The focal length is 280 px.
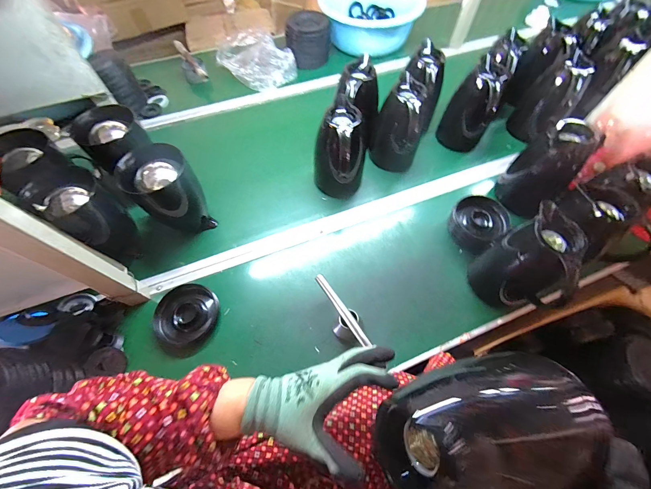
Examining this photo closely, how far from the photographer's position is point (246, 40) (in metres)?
1.005

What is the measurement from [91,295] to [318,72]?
3.159 feet

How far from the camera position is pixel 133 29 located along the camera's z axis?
1302 mm

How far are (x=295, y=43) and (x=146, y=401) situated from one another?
1.072 meters

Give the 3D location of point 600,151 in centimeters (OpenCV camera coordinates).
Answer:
(64.5, -21.9, 64.7)

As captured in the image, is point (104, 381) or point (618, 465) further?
point (104, 381)

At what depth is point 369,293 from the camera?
610mm

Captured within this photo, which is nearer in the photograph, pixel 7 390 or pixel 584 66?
pixel 7 390

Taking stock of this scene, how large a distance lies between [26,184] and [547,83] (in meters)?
1.207

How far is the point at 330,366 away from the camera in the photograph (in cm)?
33.2

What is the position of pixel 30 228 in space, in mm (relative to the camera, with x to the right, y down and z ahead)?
(-381, -21, 357)

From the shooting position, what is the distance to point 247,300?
60.2cm

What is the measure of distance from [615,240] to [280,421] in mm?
651

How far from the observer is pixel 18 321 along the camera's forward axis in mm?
522

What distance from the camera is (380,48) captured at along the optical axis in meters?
1.019

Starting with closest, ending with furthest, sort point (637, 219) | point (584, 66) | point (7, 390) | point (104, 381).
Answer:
point (104, 381) → point (7, 390) → point (637, 219) → point (584, 66)

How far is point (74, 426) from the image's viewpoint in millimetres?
258

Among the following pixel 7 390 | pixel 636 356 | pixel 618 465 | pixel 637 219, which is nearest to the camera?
pixel 618 465

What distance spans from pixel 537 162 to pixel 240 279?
0.722 metres

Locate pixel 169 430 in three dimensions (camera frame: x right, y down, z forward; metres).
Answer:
(-0.155, 0.185, 0.276)

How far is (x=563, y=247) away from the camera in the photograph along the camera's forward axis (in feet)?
1.510

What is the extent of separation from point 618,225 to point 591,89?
58.3cm

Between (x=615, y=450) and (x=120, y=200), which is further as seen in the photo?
(x=120, y=200)
